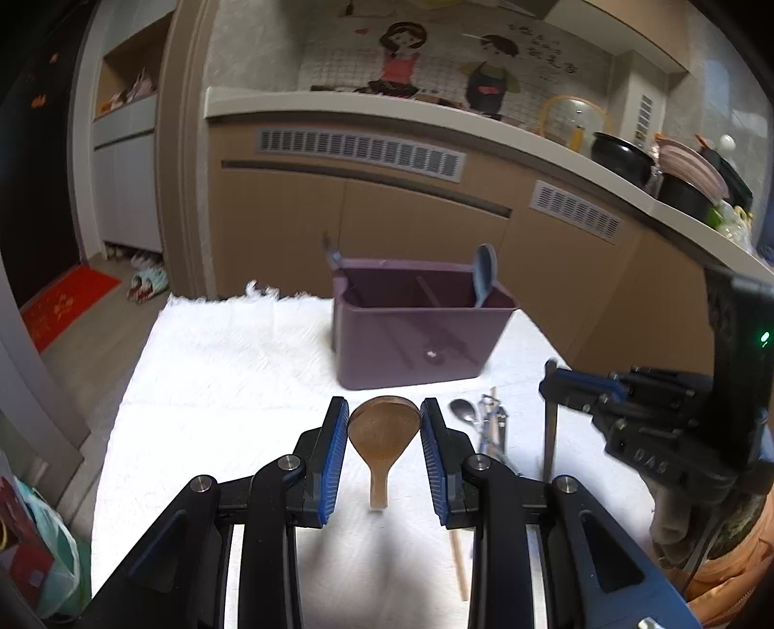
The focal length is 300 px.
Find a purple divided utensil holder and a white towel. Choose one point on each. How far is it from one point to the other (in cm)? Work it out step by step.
Purple divided utensil holder: pixel (416, 333), depth ≈ 27.3 cm
White towel: pixel (232, 367), depth ≈ 29.4 cm
Offset across the image ≈ 19.9 cm
Depth offset = 29.4 - 27.3 = 2.1 cm
Total distance = sqrt(offset across the image^2 + depth offset^2) = sqrt(19.9^2 + 2.1^2) = 20.0 cm
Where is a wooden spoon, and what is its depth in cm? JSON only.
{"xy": [382, 435], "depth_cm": 12.1}
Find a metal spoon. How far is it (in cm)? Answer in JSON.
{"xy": [462, 411], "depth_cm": 30.5}
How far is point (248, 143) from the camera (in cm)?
69.5
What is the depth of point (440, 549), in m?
0.19
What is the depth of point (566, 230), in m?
0.67
